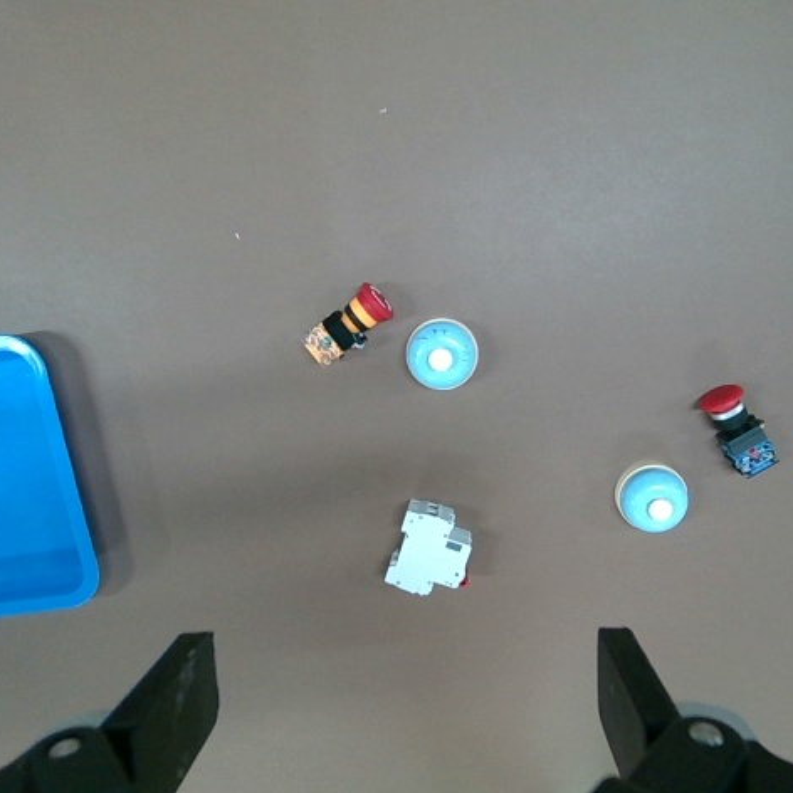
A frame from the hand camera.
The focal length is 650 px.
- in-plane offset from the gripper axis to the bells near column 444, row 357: 11 mm to the right; 55 mm up
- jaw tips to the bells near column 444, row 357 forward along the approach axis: 399 mm
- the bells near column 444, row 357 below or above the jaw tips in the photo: above
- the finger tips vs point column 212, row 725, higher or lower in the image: higher
